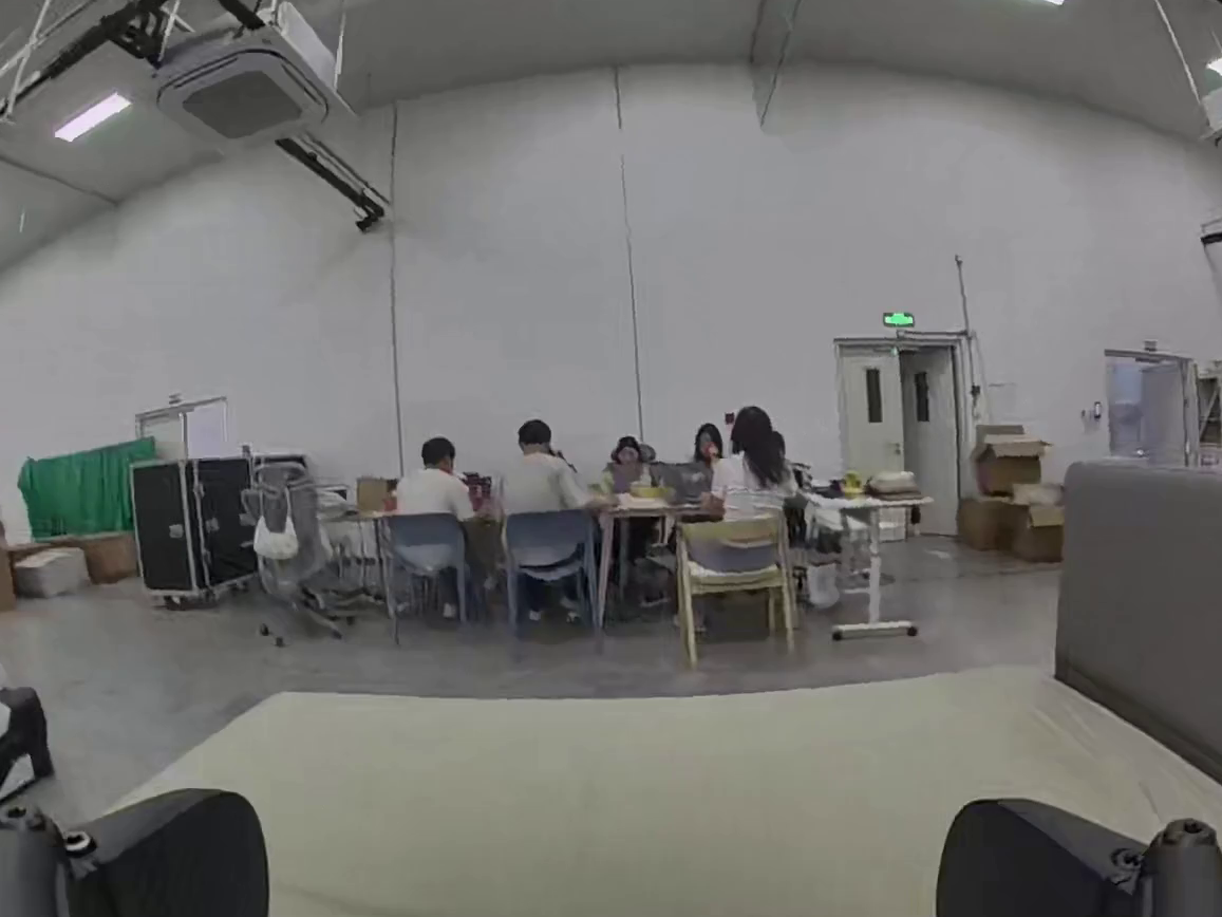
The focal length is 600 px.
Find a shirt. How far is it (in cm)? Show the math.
Pixel: (541, 484)
Edges: (501, 486), (578, 478)
Size in the image = sqrt((578 - 501)**2 + (486 - 478)**2) = 77 px
Real size ~ 43.5 cm
Depth = focal length * real size / size in the image = 600 * 43.5 / 77 = 339.0 cm
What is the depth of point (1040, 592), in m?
3.591
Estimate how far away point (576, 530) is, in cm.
321.0
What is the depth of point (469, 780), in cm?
102.0
